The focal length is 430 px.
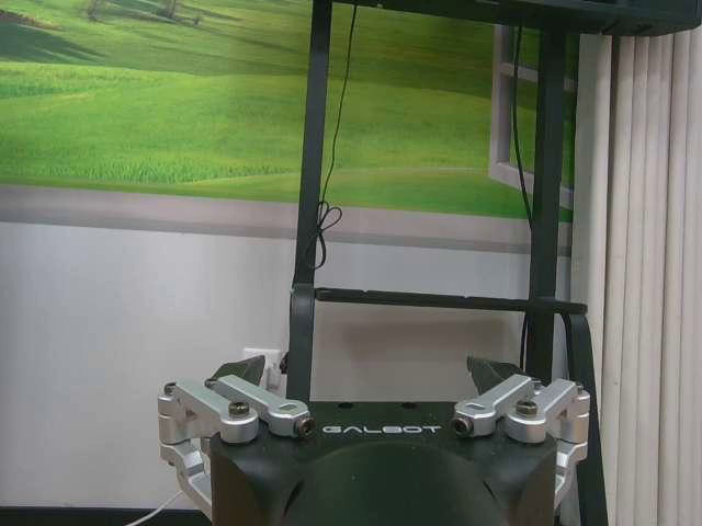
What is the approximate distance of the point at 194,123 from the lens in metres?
0.983

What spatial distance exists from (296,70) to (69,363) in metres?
0.846

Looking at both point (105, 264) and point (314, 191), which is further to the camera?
point (105, 264)

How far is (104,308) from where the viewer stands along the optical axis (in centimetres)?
96.3

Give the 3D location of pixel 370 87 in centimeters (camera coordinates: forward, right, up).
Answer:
(101.4, 5.7, 43.0)

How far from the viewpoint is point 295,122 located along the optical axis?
100.0cm

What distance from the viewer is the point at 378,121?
3.330 ft

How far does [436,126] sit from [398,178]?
156mm

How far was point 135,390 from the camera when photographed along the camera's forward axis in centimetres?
96.6

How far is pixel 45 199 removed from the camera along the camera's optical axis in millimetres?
956

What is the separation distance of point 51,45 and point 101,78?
5.13 inches

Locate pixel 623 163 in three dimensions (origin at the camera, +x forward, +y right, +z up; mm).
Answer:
(916, 597, 225)

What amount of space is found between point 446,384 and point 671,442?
47.4 cm

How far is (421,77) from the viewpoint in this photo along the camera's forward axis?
1.024 meters

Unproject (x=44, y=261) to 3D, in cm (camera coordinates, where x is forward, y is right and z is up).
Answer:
(95.5, -67.5, 1.5)

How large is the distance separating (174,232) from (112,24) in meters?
0.499

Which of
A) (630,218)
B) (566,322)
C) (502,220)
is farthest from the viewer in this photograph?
(502,220)

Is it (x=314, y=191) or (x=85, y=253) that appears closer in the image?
(x=314, y=191)

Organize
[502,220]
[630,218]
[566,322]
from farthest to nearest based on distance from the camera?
[502,220]
[630,218]
[566,322]

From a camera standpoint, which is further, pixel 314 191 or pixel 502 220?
pixel 502 220

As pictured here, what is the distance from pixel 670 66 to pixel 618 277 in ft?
1.582

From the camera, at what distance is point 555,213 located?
92.3cm

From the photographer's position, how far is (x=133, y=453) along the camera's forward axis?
0.964m
